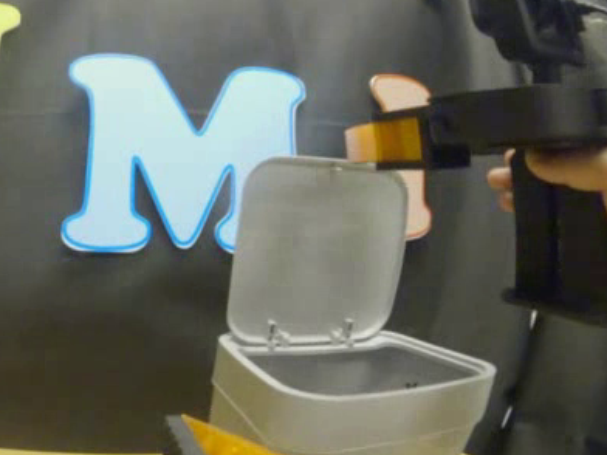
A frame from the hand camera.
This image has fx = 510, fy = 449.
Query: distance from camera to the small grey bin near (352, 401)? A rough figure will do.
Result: roughly 34cm
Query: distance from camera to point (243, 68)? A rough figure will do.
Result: roughly 79cm
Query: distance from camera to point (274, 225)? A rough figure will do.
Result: roughly 51cm
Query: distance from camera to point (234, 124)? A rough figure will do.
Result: roughly 76cm
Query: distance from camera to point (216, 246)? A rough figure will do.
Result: roughly 76cm
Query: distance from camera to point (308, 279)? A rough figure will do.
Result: roughly 54cm
